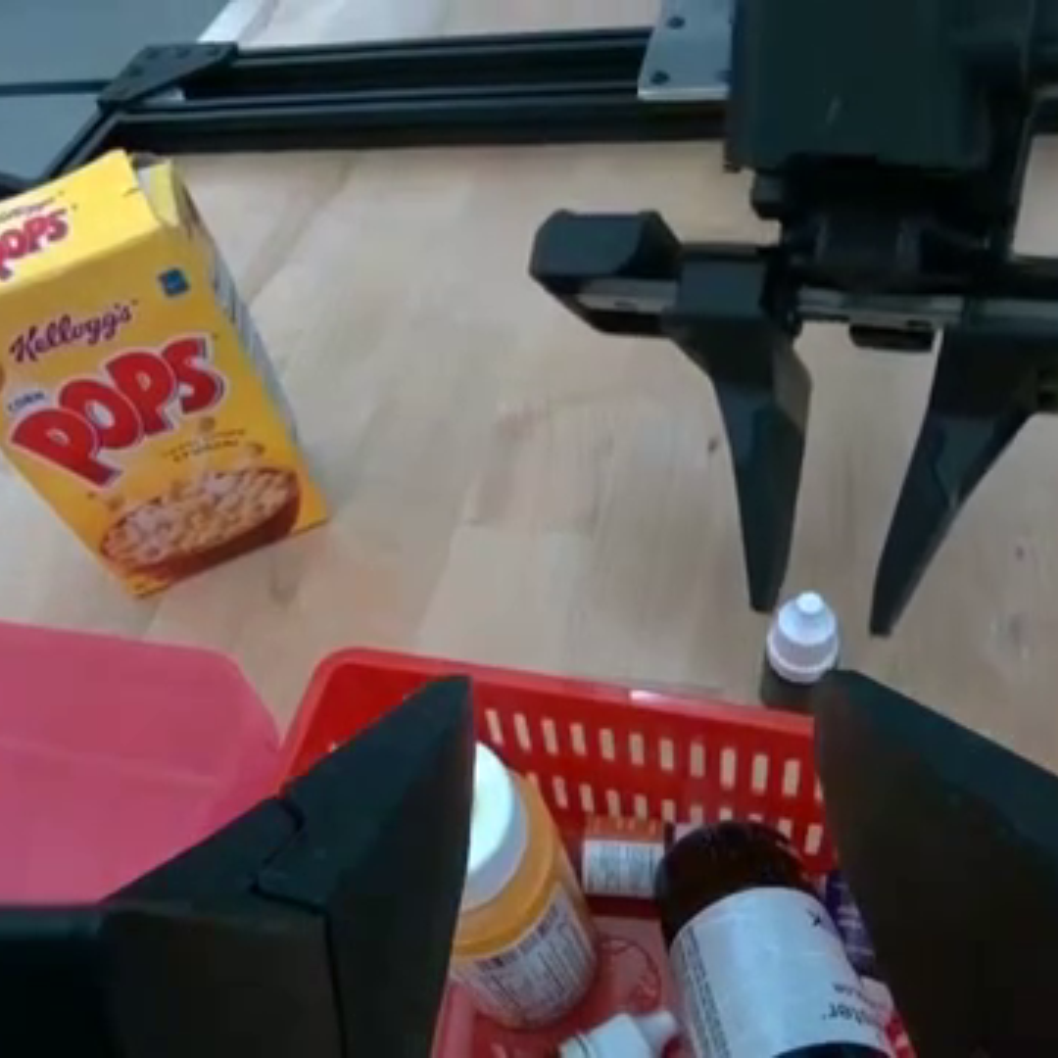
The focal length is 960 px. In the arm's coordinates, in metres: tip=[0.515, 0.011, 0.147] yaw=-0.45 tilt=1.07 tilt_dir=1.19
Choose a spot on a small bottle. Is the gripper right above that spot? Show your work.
Small bottle: pixel (768, 985)
Where the gripper would land: (671, 975)
Gap right in the picture ≈ 0.018 m
Gap up in the picture ≈ -0.006 m
Picture right, in the arm's axes = (cos(yaw), sin(yaw)) = (cos(-0.45), sin(-0.45)) = (0.900, -0.435)
Picture up, in the arm's axes = (-sin(yaw), cos(yaw)) = (0.435, 0.900)
Move = gap right × picture right + gap up × picture up = 0.018 × (0.900, -0.435) + (-0.006) × (0.435, 0.900) = (0.014, -0.013) m
New position = tip + move = (0.515, 0.011) + (0.014, -0.013) = (0.529, -0.002) m
Length of the move = √(0.014² + (-0.013)²) = 0.019 m
Lined up (within 0.02 m)? 0.019 < 0.02, so yes
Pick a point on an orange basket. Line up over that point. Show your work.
Orange basket: pixel (645, 753)
Where the gripper would land: (671, 975)
Gap right in the picture ≈ -0.002 m
Gap up in the picture ≈ 0.047 m
Picture right, in the arm's axes = (cos(yaw), sin(yaw)) = (cos(-0.45), sin(-0.45)) = (0.900, -0.435)
Picture up, in the arm's axes = (-sin(yaw), cos(yaw)) = (0.435, 0.900)
Move = gap right × picture right + gap up × picture up = -0.002 × (0.900, -0.435) + 0.047 × (0.435, 0.900) = (0.019, 0.043) m
New position = tip + move = (0.515, 0.011) + (0.019, 0.043) = (0.534, 0.054) m
Length of the move = √(0.019² + 0.043²) = 0.047 m
Lined up already (within 0.02 m)? 0.047 ≥ 0.02, so no
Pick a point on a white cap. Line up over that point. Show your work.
White cap: pixel (800, 642)
Where the gripper would land: (671, 975)
Gap right in the picture ≈ 0.037 m
Gap up in the picture ≈ 0.075 m
Picture right, in the arm's axes = (cos(yaw), sin(yaw)) = (cos(-0.45), sin(-0.45)) = (0.900, -0.435)
Picture up, in the arm's axes = (-sin(yaw), cos(yaw)) = (0.435, 0.900)
Move = gap right × picture right + gap up × picture up = 0.037 × (0.900, -0.435) + 0.075 × (0.435, 0.900) = (0.066, 0.051) m
New position = tip + move = (0.515, 0.011) + (0.066, 0.051) = (0.581, 0.062) m
Length of the move = √(0.066² + 0.051²) = 0.083 m
Lined up already (within 0.02 m)? 0.083 ≥ 0.02, so no
